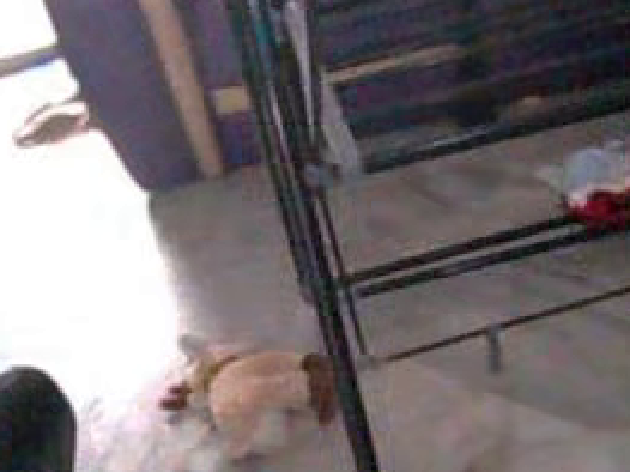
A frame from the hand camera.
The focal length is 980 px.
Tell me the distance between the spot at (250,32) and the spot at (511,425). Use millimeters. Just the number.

632

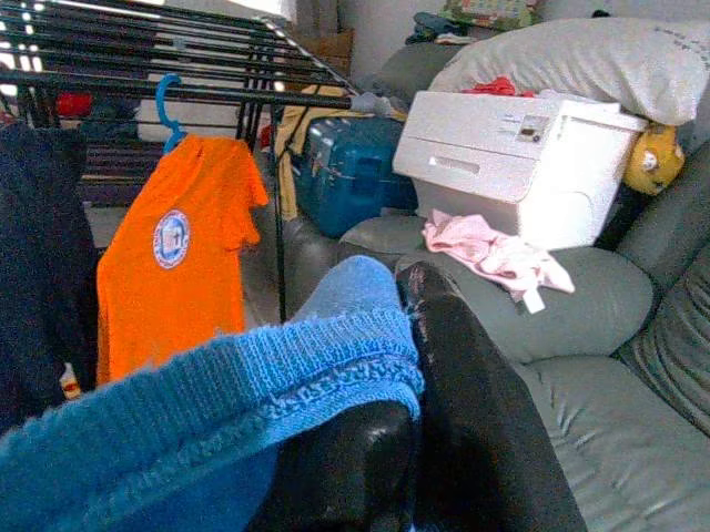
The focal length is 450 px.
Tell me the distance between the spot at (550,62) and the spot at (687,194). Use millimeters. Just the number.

396

